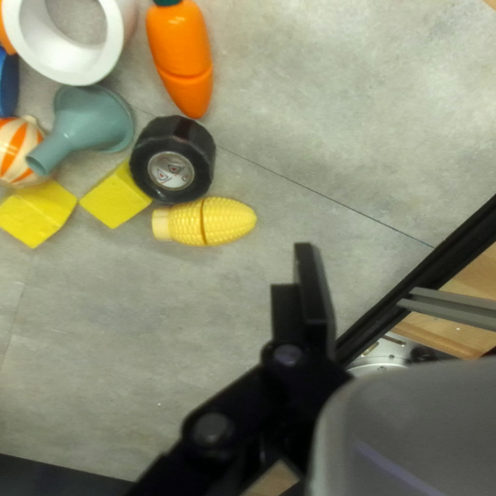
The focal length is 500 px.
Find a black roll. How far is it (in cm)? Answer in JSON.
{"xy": [174, 149], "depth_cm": 32.2}
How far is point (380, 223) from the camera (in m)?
0.405
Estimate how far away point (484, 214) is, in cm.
38.8
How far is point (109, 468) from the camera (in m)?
0.770
